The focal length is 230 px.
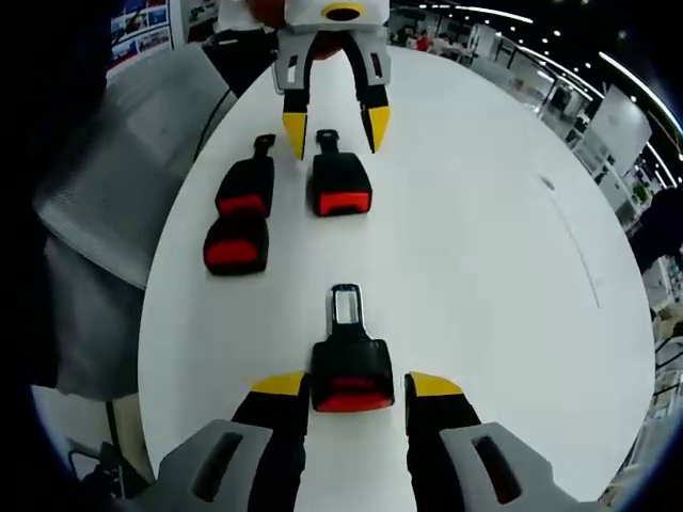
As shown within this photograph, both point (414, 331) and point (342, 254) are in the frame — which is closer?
point (414, 331)

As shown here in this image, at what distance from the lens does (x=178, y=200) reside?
0.211 m

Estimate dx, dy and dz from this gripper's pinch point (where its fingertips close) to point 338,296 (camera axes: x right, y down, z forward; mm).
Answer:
(-11, -38, 45)

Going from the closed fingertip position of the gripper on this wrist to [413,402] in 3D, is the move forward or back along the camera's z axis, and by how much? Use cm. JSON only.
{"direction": "back", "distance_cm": 4.6}

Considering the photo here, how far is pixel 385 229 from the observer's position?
209 millimetres

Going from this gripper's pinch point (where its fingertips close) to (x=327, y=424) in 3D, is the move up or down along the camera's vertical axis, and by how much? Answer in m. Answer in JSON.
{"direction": "down", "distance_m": 0.051}

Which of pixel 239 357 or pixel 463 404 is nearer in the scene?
pixel 463 404

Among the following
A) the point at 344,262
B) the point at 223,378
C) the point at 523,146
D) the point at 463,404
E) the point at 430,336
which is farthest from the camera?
the point at 523,146

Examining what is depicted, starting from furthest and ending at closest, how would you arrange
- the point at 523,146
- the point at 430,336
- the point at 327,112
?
the point at 523,146 → the point at 327,112 → the point at 430,336

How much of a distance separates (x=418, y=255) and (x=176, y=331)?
22.7 centimetres

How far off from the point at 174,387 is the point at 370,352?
16.4cm

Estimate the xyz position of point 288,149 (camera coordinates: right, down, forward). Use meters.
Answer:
(-0.077, -0.146, 0.258)

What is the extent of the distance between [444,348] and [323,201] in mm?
159

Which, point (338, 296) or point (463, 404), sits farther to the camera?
point (338, 296)

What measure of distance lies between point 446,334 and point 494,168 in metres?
0.295

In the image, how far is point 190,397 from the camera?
0.124 m

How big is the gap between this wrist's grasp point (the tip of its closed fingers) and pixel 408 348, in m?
0.054

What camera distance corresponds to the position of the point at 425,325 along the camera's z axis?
0.170 m

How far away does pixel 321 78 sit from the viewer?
422mm

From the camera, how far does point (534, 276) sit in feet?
0.660

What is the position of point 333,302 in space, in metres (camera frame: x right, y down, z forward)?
(-0.011, 0.029, 0.168)

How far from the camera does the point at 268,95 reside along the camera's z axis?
35.9 cm

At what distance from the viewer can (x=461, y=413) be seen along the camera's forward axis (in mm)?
66

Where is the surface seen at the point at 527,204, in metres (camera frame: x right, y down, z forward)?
(0.277, -0.093, 0.262)

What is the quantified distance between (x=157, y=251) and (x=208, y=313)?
106 mm

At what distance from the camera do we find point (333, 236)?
20.1cm

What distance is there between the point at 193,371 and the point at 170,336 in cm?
3.9
